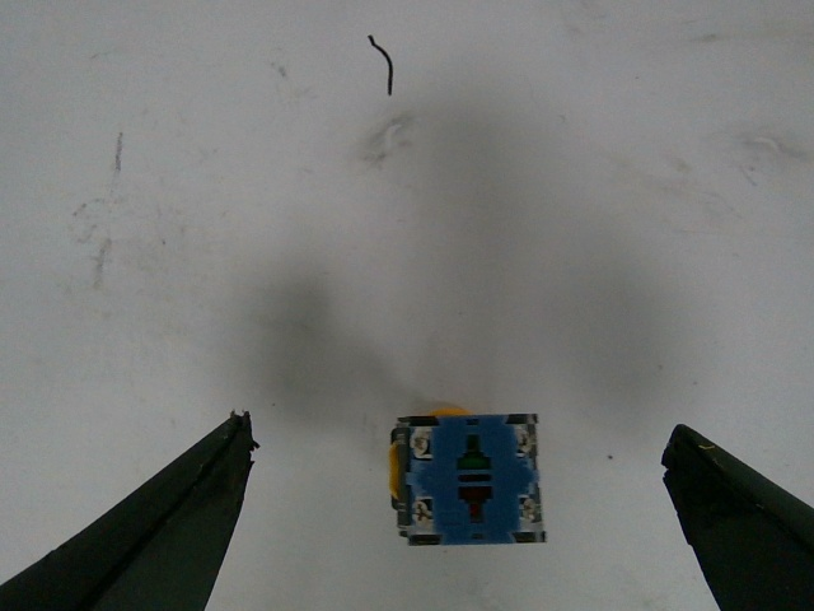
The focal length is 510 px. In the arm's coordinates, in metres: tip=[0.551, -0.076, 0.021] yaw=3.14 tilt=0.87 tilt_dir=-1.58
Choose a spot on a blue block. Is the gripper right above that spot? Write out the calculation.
Blue block: pixel (469, 477)
Going straight down, the gripper lands at: (443, 431)
Error right in the picture ~ 0.006 m
Error up in the picture ~ -0.010 m
Picture right, in the arm's axes = (cos(yaw), sin(yaw)) = (cos(3.14), sin(3.14)) = (-1.000, 0.002)
Picture up, in the arm's axes = (-sin(yaw), cos(yaw)) = (-0.002, -1.000)
Move = error right * picture right + error up * picture up = 0.006 * (-1.000, 0.002) + (-0.010) * (-0.002, -1.000) = (-0.006, 0.010) m
Target = tip + move = (0.551, -0.076) + (-0.006, 0.010) = (0.545, -0.066) m
Distance to move = sqrt((-0.006)**2 + 0.010**2) = 0.012 m
Lined up (within 0.02 m)? 0.012 < 0.02, so yes
